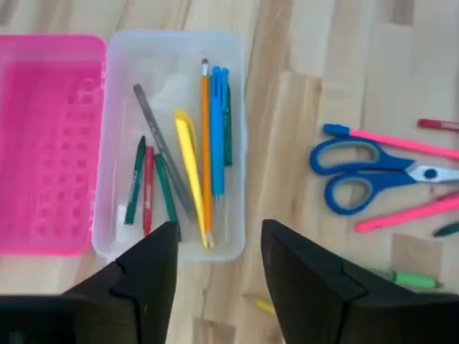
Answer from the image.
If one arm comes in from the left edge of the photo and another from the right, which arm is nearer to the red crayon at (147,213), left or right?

left

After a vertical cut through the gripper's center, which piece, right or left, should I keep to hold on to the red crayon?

left

